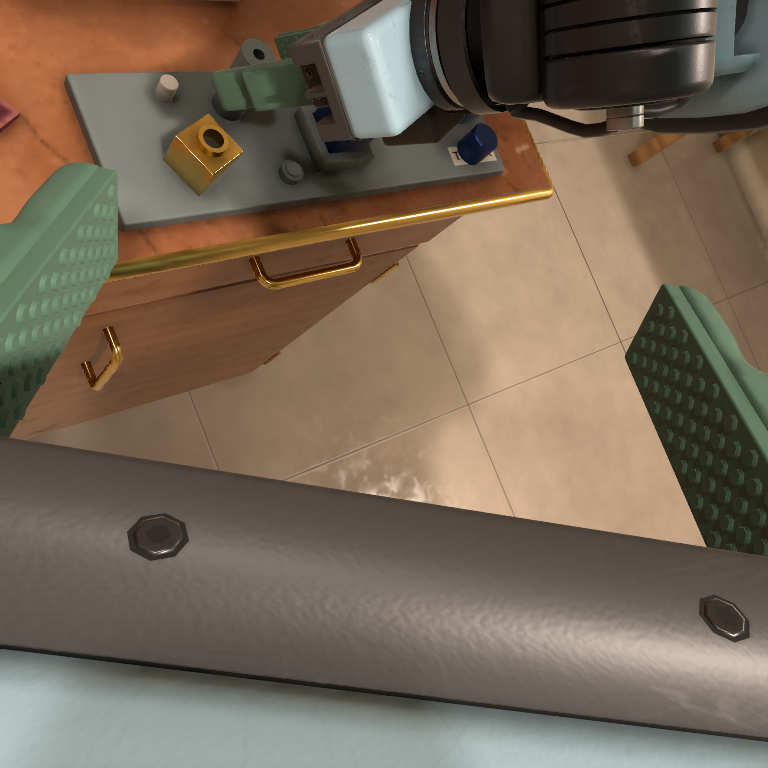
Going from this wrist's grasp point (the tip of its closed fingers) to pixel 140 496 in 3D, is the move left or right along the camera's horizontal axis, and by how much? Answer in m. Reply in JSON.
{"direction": "left", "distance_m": 0.023}

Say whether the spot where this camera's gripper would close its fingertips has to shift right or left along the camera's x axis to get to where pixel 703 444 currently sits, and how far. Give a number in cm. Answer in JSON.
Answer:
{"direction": "right", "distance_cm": 5.4}

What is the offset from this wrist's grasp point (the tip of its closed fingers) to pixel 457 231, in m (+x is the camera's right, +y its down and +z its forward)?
(0.177, -0.348, 1.614)

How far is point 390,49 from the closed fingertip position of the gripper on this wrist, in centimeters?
20.6

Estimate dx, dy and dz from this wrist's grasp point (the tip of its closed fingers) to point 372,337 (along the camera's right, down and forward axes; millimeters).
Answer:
(-26, -75, 1390)

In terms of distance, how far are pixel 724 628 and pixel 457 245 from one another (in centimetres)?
173.1

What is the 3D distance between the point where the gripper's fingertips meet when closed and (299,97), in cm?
25.4

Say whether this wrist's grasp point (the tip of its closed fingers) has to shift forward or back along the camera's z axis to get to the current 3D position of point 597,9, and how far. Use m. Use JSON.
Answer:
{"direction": "forward", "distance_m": 0.120}

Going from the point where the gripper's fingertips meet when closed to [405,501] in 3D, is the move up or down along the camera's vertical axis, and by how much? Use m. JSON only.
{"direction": "down", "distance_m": 0.035}

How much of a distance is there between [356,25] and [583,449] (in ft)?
5.21

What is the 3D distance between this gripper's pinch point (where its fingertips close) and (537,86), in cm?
20.0

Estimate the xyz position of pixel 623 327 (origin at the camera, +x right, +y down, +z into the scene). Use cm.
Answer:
(66.2, -15.6, 200.7)

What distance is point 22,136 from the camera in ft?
1.51

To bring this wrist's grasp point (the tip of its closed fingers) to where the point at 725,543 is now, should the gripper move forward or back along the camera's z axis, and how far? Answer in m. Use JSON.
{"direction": "back", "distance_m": 0.035}

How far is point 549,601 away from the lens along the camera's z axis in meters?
0.06

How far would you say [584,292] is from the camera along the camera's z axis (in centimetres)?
195.9

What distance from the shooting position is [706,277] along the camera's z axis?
230.3cm

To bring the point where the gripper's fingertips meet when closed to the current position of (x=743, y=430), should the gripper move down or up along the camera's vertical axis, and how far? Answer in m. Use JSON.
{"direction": "down", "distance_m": 0.031}

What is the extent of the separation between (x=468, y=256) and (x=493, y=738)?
1.75 meters

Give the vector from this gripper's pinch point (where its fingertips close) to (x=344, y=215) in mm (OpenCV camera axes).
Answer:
(-33, -111, 430)
